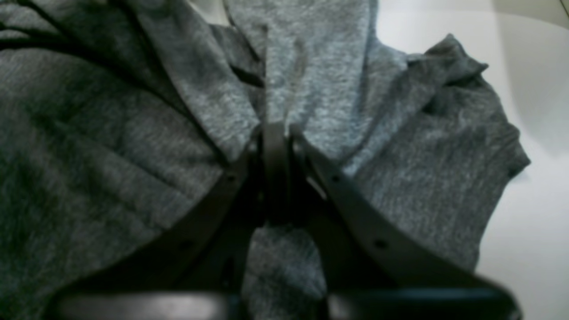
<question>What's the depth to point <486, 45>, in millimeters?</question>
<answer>215</answer>
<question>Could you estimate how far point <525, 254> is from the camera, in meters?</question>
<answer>0.156</answer>
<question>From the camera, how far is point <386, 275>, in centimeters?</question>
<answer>5.0</answer>
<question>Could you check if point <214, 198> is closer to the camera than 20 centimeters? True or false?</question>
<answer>true</answer>
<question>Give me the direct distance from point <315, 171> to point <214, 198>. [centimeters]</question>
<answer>3.6</answer>
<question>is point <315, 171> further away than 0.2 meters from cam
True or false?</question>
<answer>false</answer>
